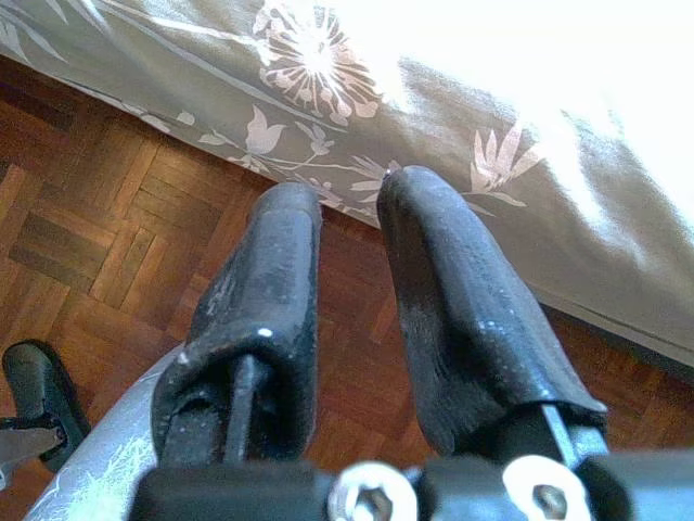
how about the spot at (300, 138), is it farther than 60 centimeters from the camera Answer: No.
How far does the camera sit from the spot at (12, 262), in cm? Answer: 64.3 centimeters.
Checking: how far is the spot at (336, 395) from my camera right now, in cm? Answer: 69.2 centimeters.
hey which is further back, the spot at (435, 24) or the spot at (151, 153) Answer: The spot at (151, 153).
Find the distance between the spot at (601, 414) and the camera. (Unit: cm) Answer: 6.2 centimeters.
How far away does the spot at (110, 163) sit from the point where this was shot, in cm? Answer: 64.0 centimeters.
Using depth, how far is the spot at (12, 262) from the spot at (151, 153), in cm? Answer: 26.4 centimeters.
